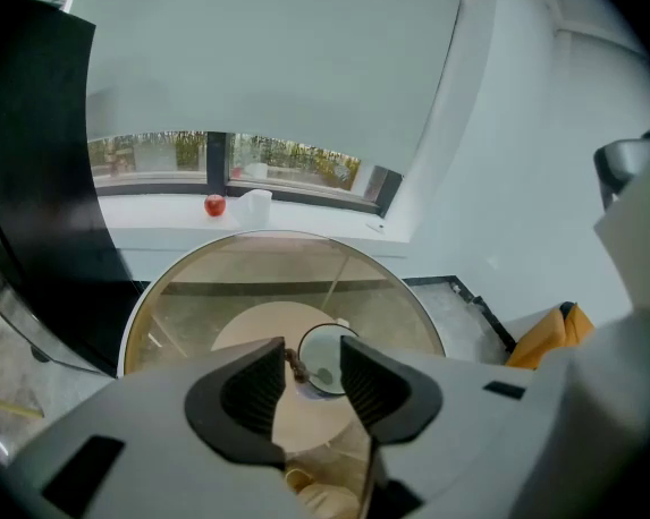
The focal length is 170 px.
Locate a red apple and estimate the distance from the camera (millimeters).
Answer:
(213,206), 530 millimeters

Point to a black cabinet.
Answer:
(19, 192)

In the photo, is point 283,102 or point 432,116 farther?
point 432,116

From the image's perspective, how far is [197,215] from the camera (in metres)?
0.531

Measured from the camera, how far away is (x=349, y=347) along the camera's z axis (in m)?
0.097

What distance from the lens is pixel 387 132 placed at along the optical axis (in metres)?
0.641

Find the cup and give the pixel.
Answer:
(331, 351)

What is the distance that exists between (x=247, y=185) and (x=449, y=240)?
123.1 centimetres

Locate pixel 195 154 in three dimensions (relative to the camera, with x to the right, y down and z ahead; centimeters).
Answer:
(-62.2, -51.1, 62.3)

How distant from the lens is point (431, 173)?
2.309 ft

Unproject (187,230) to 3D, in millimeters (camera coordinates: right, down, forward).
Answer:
(-460, -97, 473)

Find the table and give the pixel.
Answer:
(177, 296)

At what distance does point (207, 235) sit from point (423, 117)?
3.535ft

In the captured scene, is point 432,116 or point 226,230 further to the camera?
point 432,116

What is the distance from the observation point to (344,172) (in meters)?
0.951

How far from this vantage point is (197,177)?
662 mm

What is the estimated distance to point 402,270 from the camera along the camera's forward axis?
1.041m

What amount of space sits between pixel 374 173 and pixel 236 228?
872mm

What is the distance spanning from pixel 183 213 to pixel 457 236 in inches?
58.60

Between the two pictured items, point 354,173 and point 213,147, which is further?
point 354,173

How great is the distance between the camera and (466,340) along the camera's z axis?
1013 mm
